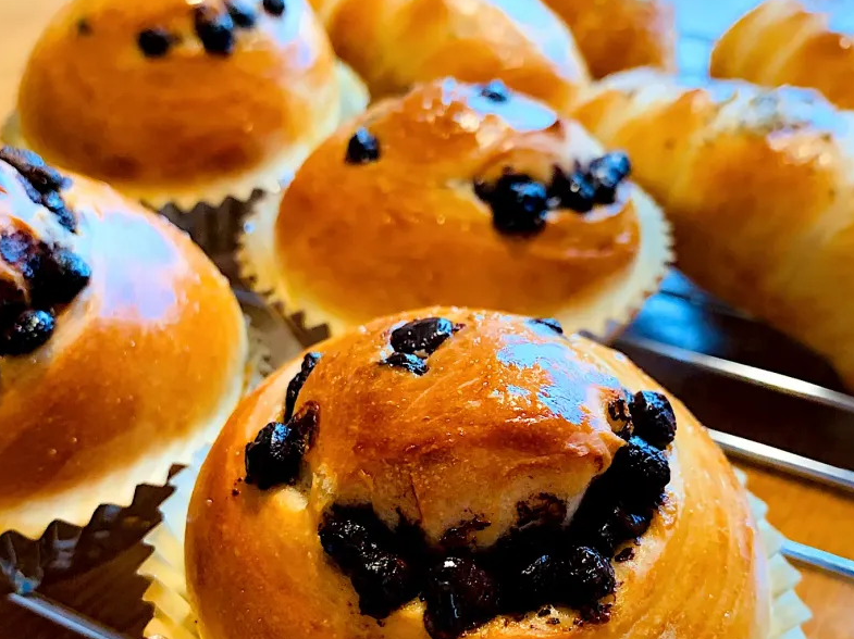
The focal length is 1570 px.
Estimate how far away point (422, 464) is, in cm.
19.1
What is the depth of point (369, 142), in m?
0.273
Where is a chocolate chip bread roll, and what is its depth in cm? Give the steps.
Position in the image: (477, 568)
Opposite edges: (189, 516), (794, 634)
Apparent span = sqrt((794 - 189)^2 + (634 - 516)^2) = 616 px
Real span: about 7.6 cm
Distance from the camera = focal length * real span / apparent span = 1570 * 7.6 / 616 = 19.4 cm
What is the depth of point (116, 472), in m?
0.231
